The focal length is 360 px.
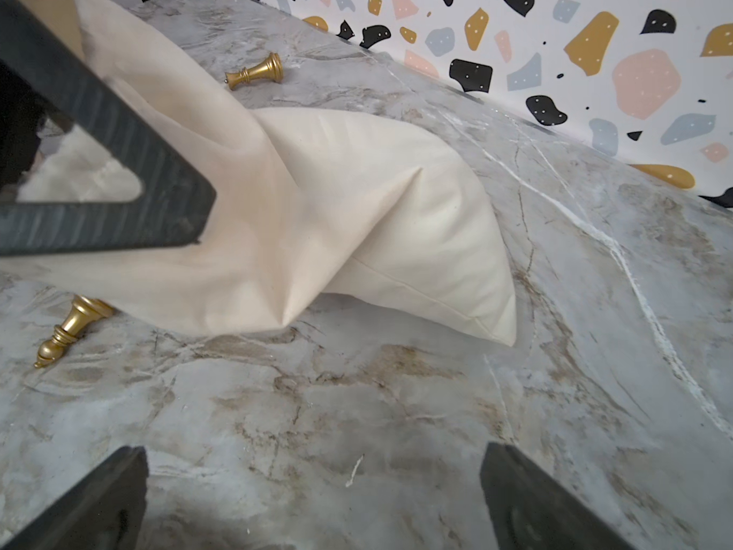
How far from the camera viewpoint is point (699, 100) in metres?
0.382

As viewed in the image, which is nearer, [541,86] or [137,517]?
[137,517]

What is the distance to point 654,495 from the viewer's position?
239mm

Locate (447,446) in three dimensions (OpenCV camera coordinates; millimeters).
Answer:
(47, 97, 233)

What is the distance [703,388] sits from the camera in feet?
0.924

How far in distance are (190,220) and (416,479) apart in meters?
0.201

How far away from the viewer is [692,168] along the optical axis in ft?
1.370

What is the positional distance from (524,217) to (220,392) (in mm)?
294

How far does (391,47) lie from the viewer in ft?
1.652

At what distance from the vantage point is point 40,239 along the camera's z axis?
0.194ft

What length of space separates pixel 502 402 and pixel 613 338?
106 mm

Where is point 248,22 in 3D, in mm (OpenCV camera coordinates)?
(-177, -349, 499)

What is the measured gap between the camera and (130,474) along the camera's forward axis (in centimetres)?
8.2

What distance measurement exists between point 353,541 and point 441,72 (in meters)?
0.495

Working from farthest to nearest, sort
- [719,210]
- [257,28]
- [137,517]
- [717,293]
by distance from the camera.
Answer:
[257,28]
[719,210]
[717,293]
[137,517]

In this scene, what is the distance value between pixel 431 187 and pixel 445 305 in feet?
0.227

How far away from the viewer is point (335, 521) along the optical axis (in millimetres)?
202

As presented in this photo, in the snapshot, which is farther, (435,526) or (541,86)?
(541,86)

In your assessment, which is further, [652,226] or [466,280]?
[652,226]

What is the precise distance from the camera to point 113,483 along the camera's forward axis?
75 mm

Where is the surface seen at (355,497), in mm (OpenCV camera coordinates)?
(-8, 117, 210)

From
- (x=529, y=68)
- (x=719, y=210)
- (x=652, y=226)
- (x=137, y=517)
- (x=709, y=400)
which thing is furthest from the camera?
(x=529, y=68)

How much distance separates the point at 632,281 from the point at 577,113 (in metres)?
0.213
